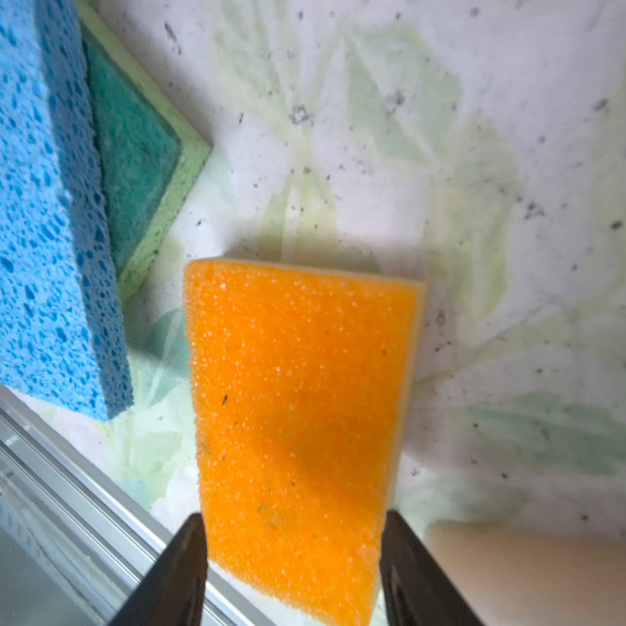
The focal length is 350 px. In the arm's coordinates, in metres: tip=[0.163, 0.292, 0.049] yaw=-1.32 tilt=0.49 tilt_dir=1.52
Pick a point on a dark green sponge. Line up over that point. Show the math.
Dark green sponge: pixel (132, 152)
Going straight down, the gripper lands at: (316, 485)
Error right in the picture ≈ -0.060 m
Error up in the picture ≈ 0.092 m
Picture right, in the arm's axes = (cos(yaw), sin(yaw)) = (cos(-1.32), sin(-1.32)) = (0.248, -0.969)
Picture up, in the arm's axes = (-sin(yaw), cos(yaw)) = (0.969, 0.248)
Move = error right · picture right + error up · picture up = -0.060 · (0.248, -0.969) + 0.092 · (0.969, 0.248) = (0.074, 0.081) m
Goal = tip + move = (0.163, 0.292) + (0.074, 0.081) = (0.237, 0.373) m
Length of the move = √(0.074² + 0.081²) = 0.110 m
Lined up to begin with (within 0.02 m)? 0.110 ≥ 0.02, so no
